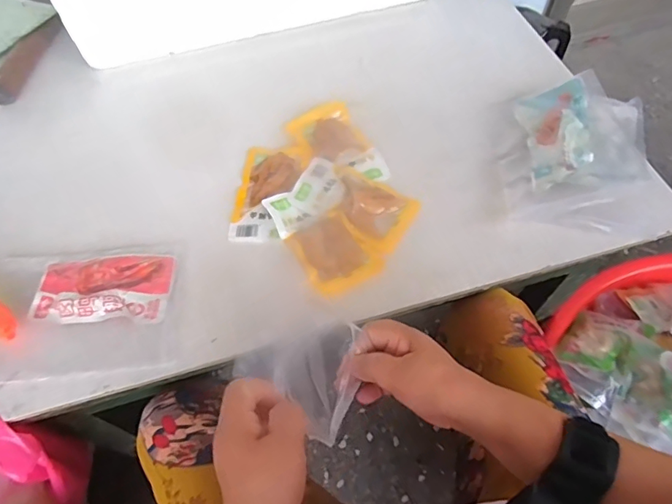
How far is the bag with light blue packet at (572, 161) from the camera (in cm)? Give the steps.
Edge pixels: (586, 70), (586, 227)
True size ≈ 17.9 cm
Size in the image = 227 - 70 = 157 px
Focal length ≈ 470 px
Depth = focal length * true size / size in the image = 470 * 17.9 / 157 = 53.6 cm
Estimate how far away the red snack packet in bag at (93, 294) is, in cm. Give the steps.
Edge pixels: (36, 291), (171, 288)
True size ≈ 13.9 cm
Size in the image = sqrt((171 - 36)^2 + (291 - 288)^2) = 135 px
Depth = focal length * true size / size in the image = 470 * 13.9 / 135 = 48.4 cm
